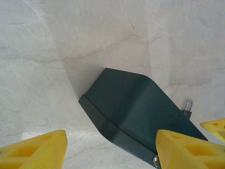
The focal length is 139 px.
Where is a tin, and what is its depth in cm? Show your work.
Pixel: (130, 102)
Opposite edges: (114, 143), (166, 95)
Apparent span = √((166 - 114)² + (143 - 95)²) = 71 px
Physical span ≈ 7.7 cm
Distance = focal length · physical span / apparent span = 139 · 7.7 / 71 = 15.1 cm
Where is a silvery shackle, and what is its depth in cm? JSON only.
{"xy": [188, 105], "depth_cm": 36.4}
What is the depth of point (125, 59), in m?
0.264
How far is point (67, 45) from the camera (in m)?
0.219
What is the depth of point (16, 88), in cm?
20.4
